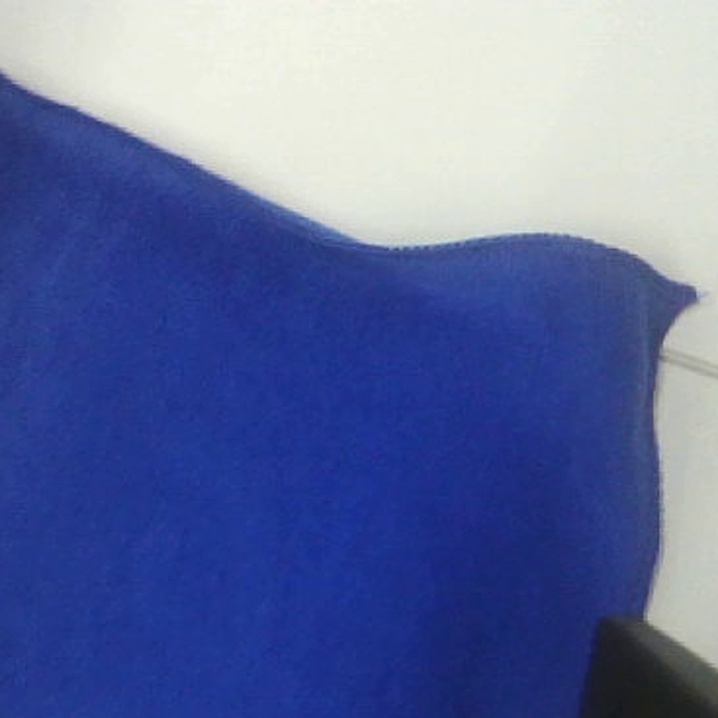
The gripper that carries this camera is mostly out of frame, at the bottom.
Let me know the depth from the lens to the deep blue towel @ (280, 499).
0.273 m.

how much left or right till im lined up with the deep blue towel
Right 0.004 m.

